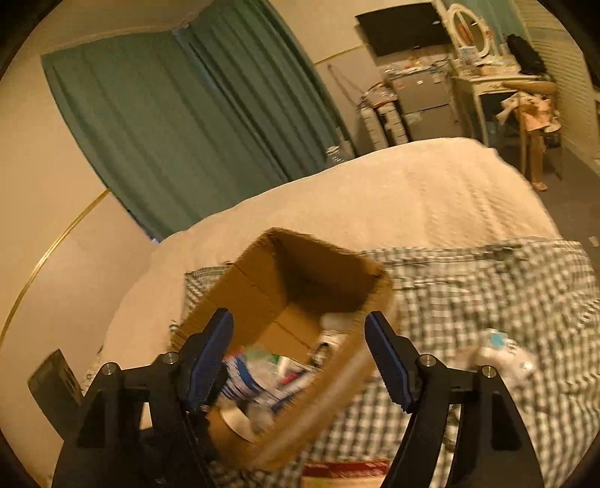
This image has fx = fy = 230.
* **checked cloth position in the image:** column 488, row 285
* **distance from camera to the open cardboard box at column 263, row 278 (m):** 0.394
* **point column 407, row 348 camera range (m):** 0.083
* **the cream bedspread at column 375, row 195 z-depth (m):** 0.465
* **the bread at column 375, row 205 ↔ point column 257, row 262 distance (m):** not visible
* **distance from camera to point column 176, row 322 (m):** 0.483
